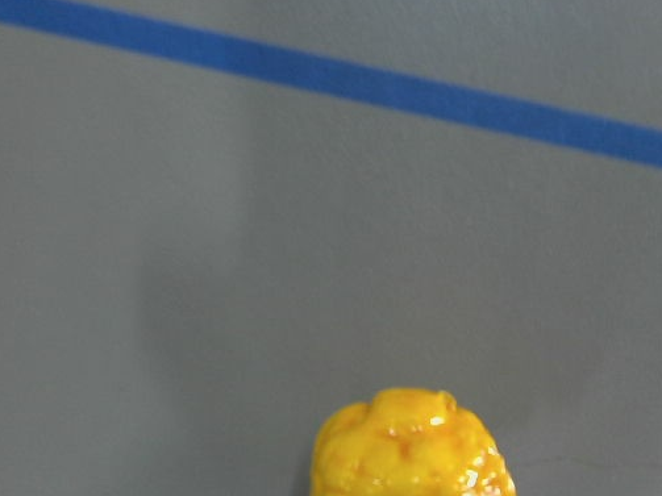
In terms of distance to the camera, between point (527,178) and point (491,447) the larger belongs to point (527,178).
Along the camera's viewing axis, point (63,88) is 17.7 centimeters out.
Point (292,90) sits 17.3 centimeters from the camera.
The distance from the camera to point (331,186) is 17.5 centimeters.
The depth of point (59,354) is 18.3 centimeters.
The straight-line distance between point (491,447) and point (331,186) is 8.3 centimeters.
In camera coordinates, point (204,61) has a depth of 17.4 centimeters.
